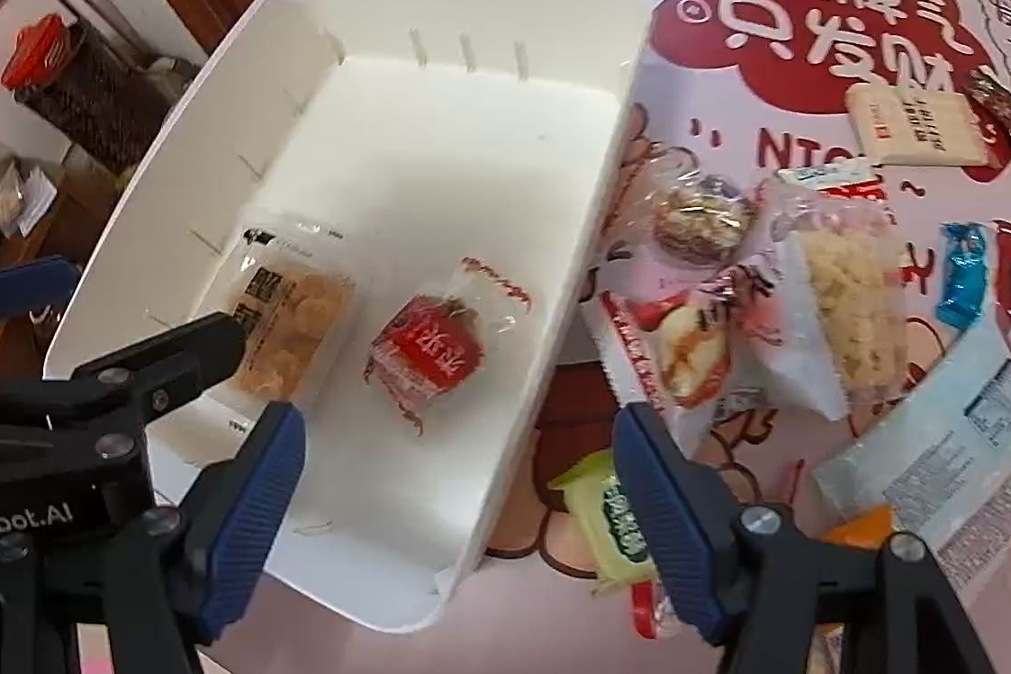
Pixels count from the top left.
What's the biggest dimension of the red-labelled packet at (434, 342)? approx. 8.2 cm
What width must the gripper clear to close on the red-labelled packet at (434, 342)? approx. 4.7 cm
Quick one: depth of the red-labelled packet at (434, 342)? approx. 25.4 cm
